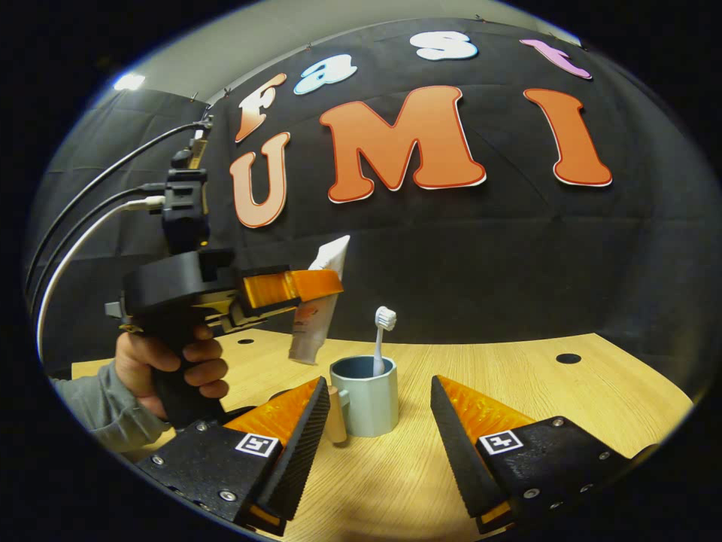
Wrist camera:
camera range to pixel (450, 447): 0.08 meters
direct distance pixel (450, 447)–pixel (331, 147): 0.61 meters
distance camera to pixel (380, 212): 0.50 meters
lens-to-pixel (331, 147) distance: 0.50 meters
closer to camera (pixel (535, 202) vs pixel (238, 364)): pixel (535, 202)
pixel (238, 247) or pixel (496, 418) in front: pixel (496, 418)
real distance pixel (238, 364) to pixel (535, 202): 0.74 meters
